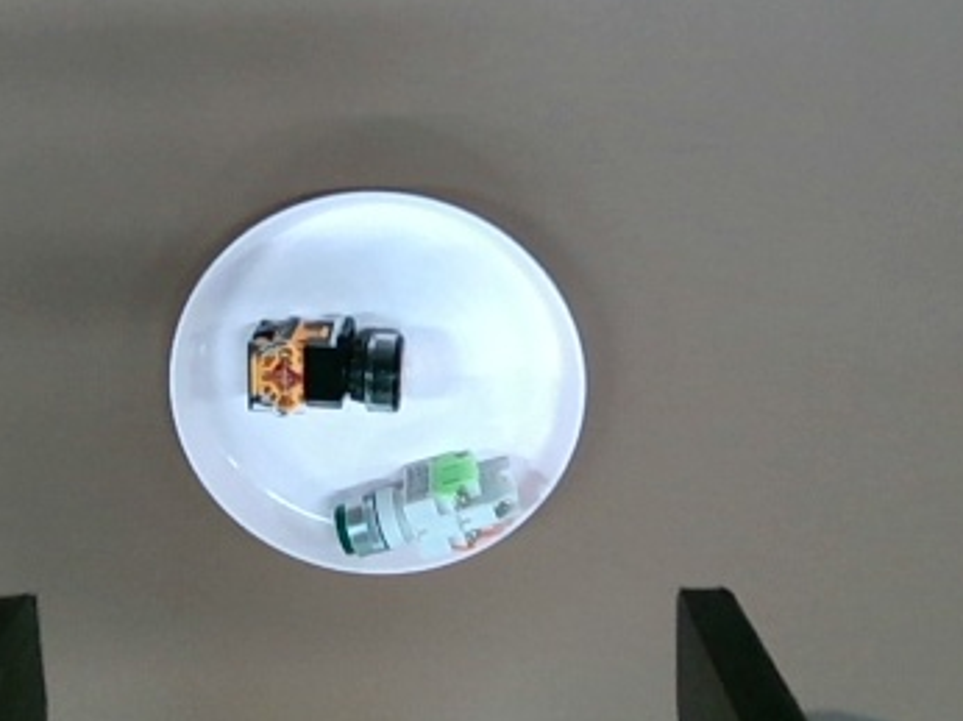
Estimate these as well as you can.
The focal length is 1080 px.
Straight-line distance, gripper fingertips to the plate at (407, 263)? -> The fingertips are 31.3 cm from the plate at (407, 263).
